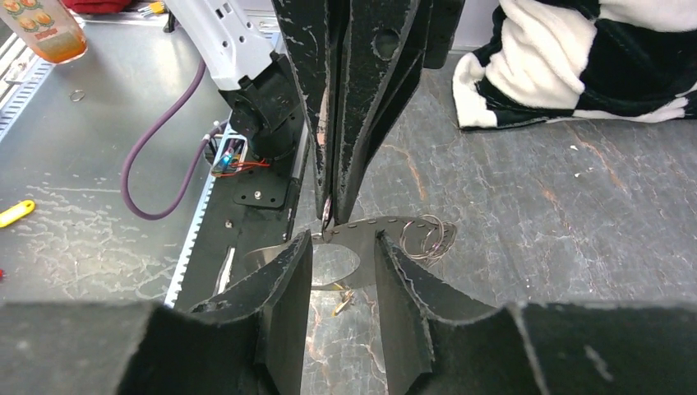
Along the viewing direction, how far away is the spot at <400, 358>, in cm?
8.0
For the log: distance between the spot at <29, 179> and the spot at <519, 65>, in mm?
705
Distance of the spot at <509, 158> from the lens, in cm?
50.2
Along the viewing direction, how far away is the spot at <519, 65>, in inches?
19.1
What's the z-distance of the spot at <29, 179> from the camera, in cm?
50.0
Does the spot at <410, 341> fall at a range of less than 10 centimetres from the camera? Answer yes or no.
Yes
